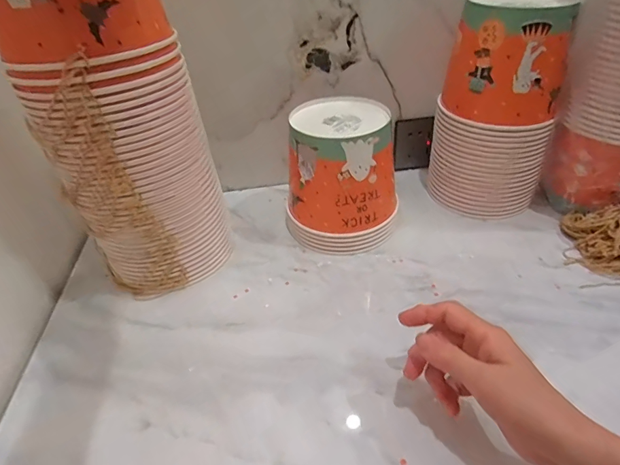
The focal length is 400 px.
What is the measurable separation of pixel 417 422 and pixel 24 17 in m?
0.477

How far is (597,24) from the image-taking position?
0.429m

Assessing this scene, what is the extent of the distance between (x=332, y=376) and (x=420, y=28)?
49.3 centimetres

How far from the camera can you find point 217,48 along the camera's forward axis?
569 millimetres

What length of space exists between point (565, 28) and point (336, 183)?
31.3 cm

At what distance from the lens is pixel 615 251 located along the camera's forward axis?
47.6 centimetres

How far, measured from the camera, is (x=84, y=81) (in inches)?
13.76

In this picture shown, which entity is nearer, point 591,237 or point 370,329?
point 370,329

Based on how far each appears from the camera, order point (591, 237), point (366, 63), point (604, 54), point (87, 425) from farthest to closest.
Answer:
point (366, 63) > point (591, 237) > point (604, 54) > point (87, 425)

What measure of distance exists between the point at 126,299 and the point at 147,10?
0.332 metres

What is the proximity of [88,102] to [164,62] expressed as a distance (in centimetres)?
8.5

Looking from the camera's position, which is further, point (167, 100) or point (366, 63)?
point (366, 63)

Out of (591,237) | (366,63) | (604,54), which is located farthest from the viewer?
(366,63)

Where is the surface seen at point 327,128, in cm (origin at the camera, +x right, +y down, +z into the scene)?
(2.3, -13.2, 50.0)

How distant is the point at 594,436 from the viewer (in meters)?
0.259

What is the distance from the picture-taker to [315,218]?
0.521m

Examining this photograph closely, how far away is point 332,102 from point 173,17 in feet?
0.799

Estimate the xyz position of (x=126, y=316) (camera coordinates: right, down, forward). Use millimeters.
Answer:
(-223, 102, 493)

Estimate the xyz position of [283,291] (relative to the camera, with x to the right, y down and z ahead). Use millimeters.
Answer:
(-33, 75, 501)

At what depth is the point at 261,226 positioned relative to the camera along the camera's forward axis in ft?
1.978

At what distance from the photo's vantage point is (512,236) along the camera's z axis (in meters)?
0.543

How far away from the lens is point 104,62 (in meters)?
0.353

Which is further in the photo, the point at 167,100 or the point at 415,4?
the point at 415,4
